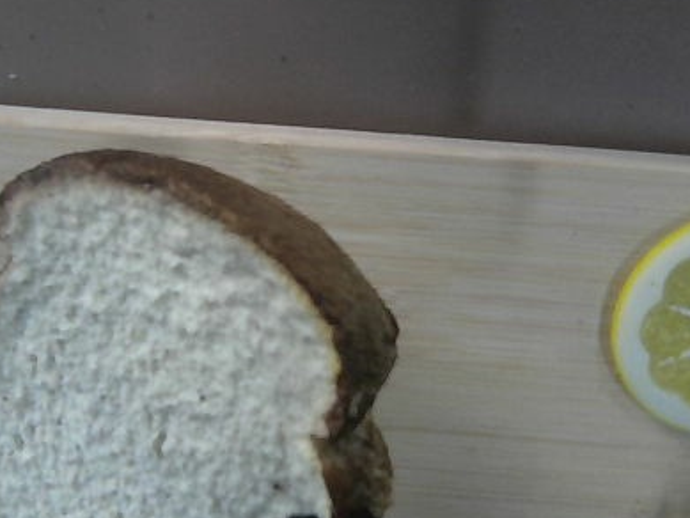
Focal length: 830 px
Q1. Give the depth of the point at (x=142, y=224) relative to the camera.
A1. Roughly 155 mm

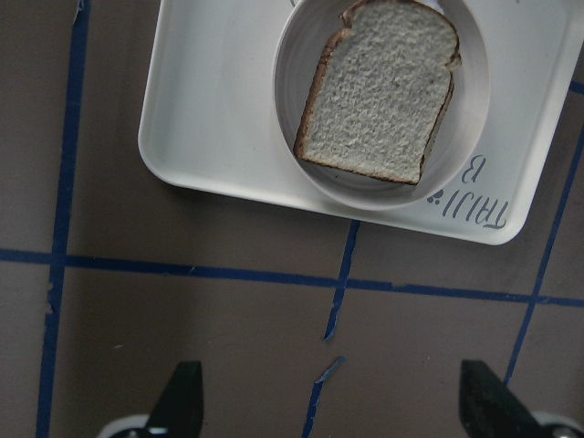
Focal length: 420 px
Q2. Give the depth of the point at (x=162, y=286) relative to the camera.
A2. Roughly 350 mm

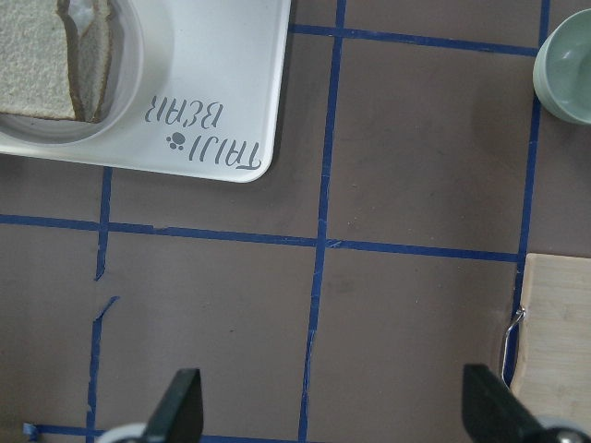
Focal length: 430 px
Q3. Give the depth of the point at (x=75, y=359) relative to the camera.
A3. Roughly 482 mm

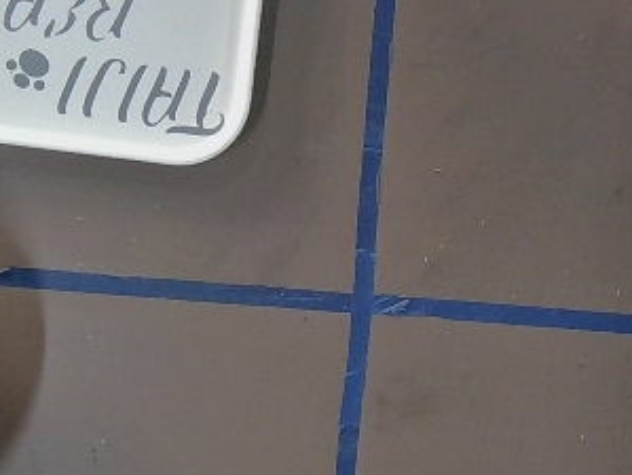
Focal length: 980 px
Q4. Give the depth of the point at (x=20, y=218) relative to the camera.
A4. Roughly 478 mm

